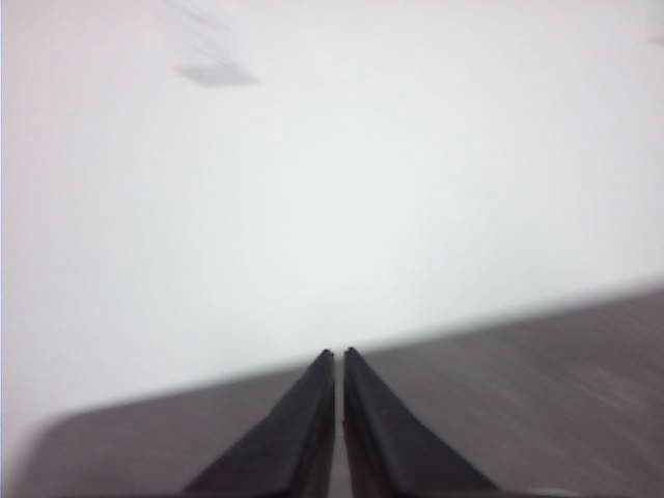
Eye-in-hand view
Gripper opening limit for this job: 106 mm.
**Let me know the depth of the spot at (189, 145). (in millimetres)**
About 651 mm.

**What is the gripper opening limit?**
106 mm

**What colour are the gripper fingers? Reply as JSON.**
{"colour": "black"}

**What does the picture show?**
Two dark, pointed gripper fingers reach up from the bottom edge, with a dark grey surface and a bright white area beyond them.

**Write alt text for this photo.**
A blurry view of dark gripper fingers in front of a bright white area above a dark grey surface.

